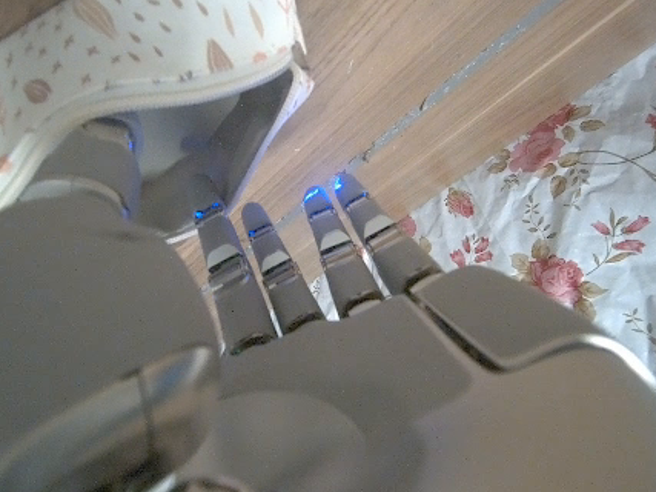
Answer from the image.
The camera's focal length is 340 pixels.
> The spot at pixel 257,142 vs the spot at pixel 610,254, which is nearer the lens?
The spot at pixel 257,142
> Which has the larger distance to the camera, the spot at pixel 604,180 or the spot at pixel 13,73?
The spot at pixel 604,180
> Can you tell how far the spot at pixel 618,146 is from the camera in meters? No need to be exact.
Roughly 0.43 metres
